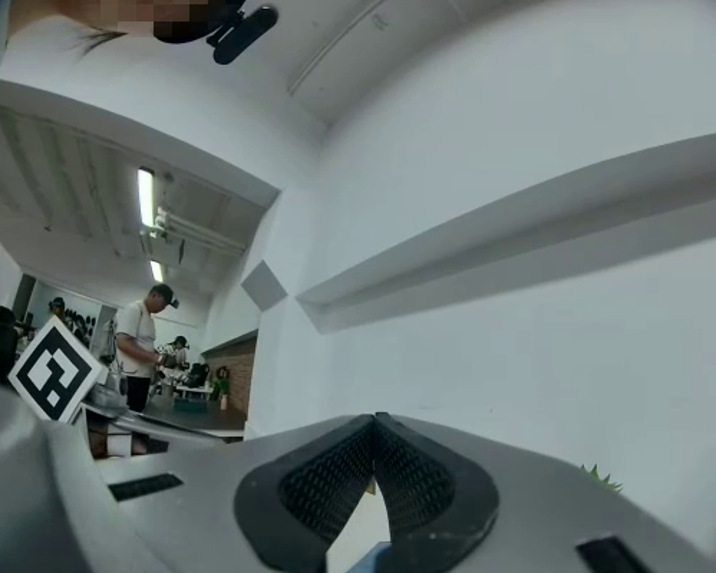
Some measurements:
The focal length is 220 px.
> Q: distance between the point at (333,208) and the point at (500,122) (centimeters)? Leave out the unit.
72.3
> Q: distance between the point at (345,165) and the point at (523,272) (centimeters)? Leave out the unit.
98.4
> Q: distance between the point at (401,122) and the point at (366,266) (centimeters)? Leave out the unit.
67.3
> Which has more distance from the camera: the point at (345,165) or the point at (527,397)?
point at (345,165)
> In this picture, how far from the camera is the point at (366,266) (centimeters)? Leave out the unit.
70.3
> Along the viewing direction, how far away is the point at (401,122) (centimeters)? Leave out the unit.
81.9
> the camera and the point at (523,272) less than 90 centimetres apart? True or false?
true
